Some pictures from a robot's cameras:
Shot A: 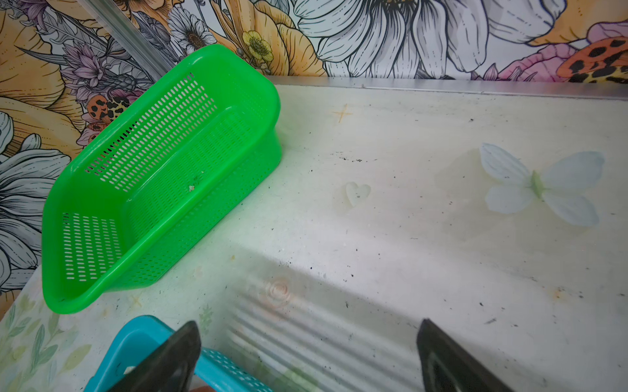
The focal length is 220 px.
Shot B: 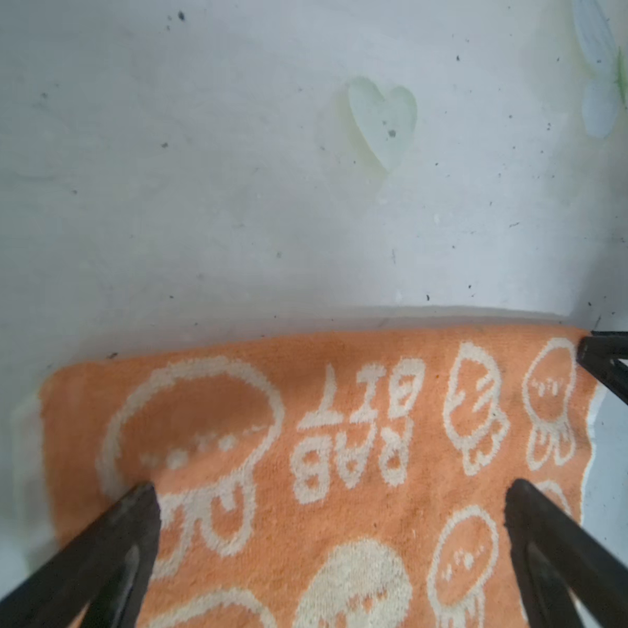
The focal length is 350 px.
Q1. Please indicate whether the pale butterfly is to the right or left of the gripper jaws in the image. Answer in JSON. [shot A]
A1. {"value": "right"}

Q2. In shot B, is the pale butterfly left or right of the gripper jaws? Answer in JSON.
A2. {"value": "right"}

